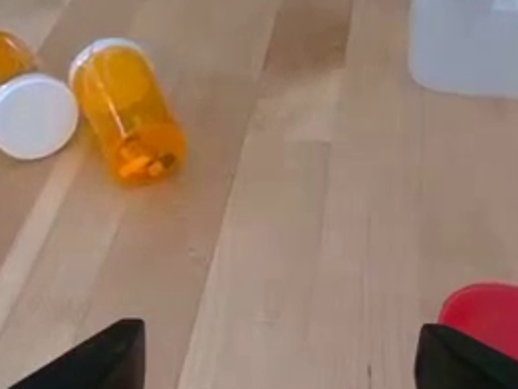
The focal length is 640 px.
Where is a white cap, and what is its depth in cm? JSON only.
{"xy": [32, 110], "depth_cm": 31.9}
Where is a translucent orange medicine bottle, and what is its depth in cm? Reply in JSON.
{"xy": [126, 110], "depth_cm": 31.4}
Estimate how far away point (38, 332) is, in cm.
27.3
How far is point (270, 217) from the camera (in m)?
0.313
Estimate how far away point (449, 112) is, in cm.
36.0
